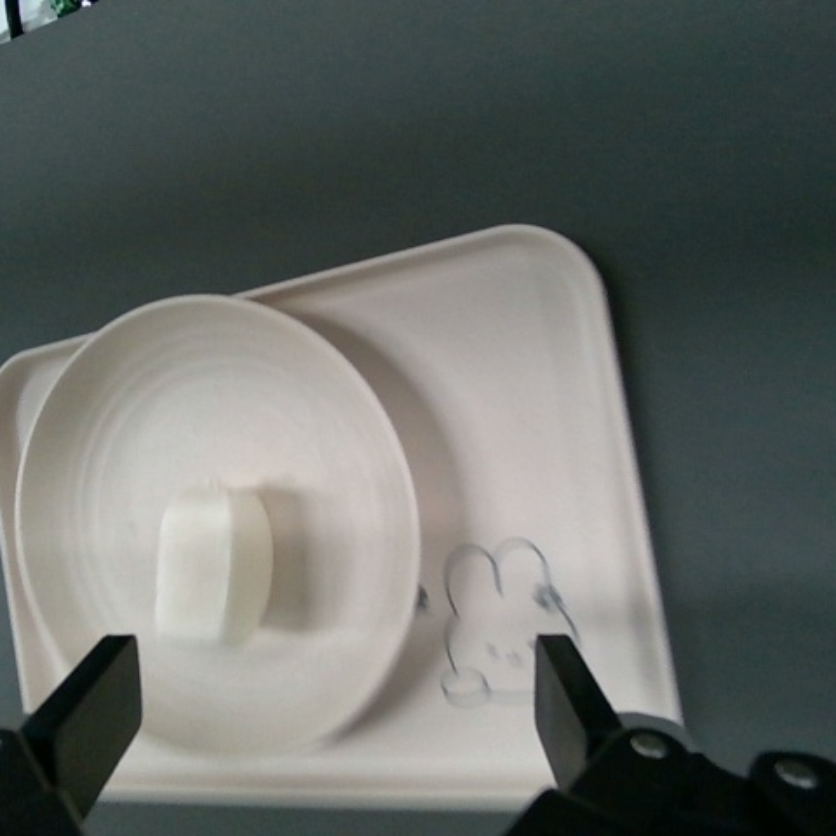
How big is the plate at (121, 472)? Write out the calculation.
Real size ≈ 19.9 cm
Edge pixels: (194, 296), (238, 757)
Size in the image = √((238 - 194)² + (757 - 296)²) = 463 px
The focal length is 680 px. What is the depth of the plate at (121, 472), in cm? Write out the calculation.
Distance = focal length · real size / size in the image = 680 · 19.9 / 463 = 29.2 cm
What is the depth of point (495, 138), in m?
0.269
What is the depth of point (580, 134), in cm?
25.9
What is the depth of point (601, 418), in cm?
25.2
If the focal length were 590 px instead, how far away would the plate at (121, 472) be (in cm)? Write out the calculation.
Distance = focal length · real size / size in the image = 590 · 19.9 / 463 = 25.4 cm
